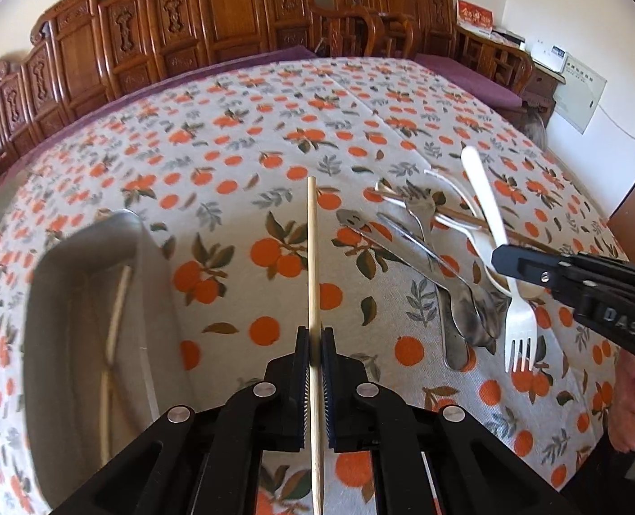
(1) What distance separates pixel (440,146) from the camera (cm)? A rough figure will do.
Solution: 31 cm
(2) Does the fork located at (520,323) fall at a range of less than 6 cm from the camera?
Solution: No
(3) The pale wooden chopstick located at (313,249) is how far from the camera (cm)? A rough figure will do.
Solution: 15 cm
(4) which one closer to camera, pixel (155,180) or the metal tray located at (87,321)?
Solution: The metal tray located at (87,321)
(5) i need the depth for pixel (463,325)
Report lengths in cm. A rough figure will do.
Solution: 17 cm
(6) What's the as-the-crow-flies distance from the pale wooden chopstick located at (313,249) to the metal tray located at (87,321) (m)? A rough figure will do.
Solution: 0.20 m
